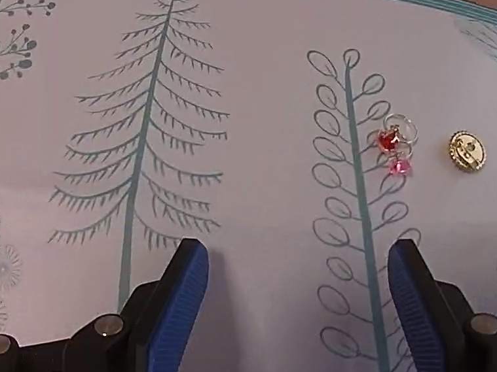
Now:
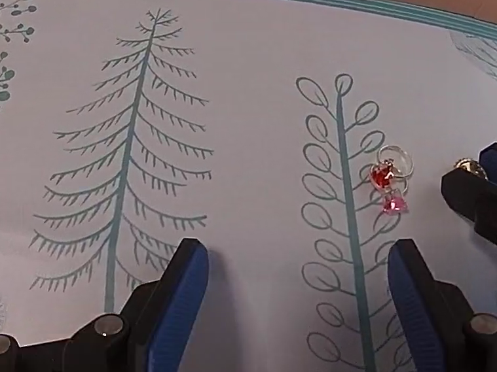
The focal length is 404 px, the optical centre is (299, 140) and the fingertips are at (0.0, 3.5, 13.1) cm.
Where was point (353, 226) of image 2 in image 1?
[361, 186]
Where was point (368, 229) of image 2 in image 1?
[376, 190]
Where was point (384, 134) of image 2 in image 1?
[390, 103]
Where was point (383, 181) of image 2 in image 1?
[390, 145]
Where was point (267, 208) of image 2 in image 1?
[280, 167]
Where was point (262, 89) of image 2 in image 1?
[275, 60]
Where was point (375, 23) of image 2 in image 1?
[382, 5]
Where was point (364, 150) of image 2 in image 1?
[371, 117]
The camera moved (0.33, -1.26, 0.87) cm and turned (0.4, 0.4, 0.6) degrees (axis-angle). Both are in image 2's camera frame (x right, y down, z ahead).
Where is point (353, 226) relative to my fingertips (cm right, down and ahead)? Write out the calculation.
Same point in image 1: (361, 186)
Lens distortion: small
With the camera's turn undone = (361, 186) rotated by (-0.4, -0.4, -0.6) degrees = (359, 188)
Shift in y = 188 - 226 = -38 px
Pixels from centre = 188 - 140 = 48 px
Depth = (focal length · move down - pixels from centre · move ahead) / shift = (404 · (-1.26) - 48 · 0.87) / (-38) = (-509.04 - 41.76) / (-38) = -550.8 / (-38) = 14.5 cm
Right of the camera = (x - centre x) · depth / focal length = (353 - 299) · 14.5 / 404 = 1.9 cm
Down from the camera = (y - centre y) · depth / focal length = (226 - 140) · 14.5 / 404 = 3.1 cm
Offset = (right, down, depth) - fingertips = (1.9, 3.1, 14.5) - (0.0, 3.5, 13.1) = (1.9, -0.4, 1.4) cm
Between the fingers? maybe
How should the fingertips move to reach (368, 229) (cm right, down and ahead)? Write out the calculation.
Same point in image 1: (376, 190)
Lens distortion: small
With the camera's turn undone = (376, 190) rotated by (-0.4, -0.4, -0.6) degrees = (374, 192)
Shift in y = 192 - 229 = -37 px
Pixels from centre = 192 - 140 = 52 px
Depth = (focal length · move down - pixels from centre · move ahead) / shift = (404 · (-1.26) - 52 · 0.87) / (-37) = (-509.04 - 45.24) / (-37) = -554.28 / (-37) = 15.0 cm
Right of the camera ≈ 2.7 cm
Down from the camera ≈ 3.4 cm
Offset = (right, down, depth) - fingertips = (2.7, 3.4, 15.0) - (0.0, 3.5, 13.1) = (2.7, -0.1, 1.9) cm
Between the fingers? no
